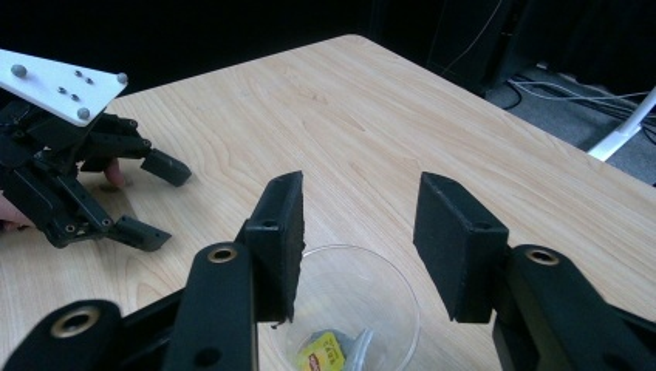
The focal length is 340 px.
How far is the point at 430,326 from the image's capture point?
244 mm

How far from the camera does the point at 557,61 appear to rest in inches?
69.82

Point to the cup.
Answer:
(387, 305)

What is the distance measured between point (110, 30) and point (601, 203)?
93.9 centimetres

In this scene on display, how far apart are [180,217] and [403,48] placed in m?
1.510

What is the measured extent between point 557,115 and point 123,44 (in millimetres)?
1761

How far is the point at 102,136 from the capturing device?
0.891ft

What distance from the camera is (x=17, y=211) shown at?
233 millimetres

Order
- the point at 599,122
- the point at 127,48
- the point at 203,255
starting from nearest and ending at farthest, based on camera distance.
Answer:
1. the point at 203,255
2. the point at 127,48
3. the point at 599,122

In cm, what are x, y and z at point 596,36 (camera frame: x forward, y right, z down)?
(160.7, 129.4, -71.7)

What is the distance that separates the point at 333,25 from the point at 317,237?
1124 mm

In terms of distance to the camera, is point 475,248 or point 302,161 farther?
point 302,161

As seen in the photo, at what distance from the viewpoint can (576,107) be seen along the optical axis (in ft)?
5.382

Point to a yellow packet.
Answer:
(324, 351)

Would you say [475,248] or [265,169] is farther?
[265,169]

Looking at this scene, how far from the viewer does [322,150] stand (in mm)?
380

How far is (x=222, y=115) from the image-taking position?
1.369 ft

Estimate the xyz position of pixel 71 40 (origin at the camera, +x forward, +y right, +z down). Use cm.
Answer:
(70.8, -54.2, -30.6)

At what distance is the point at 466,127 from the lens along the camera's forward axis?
0.430m
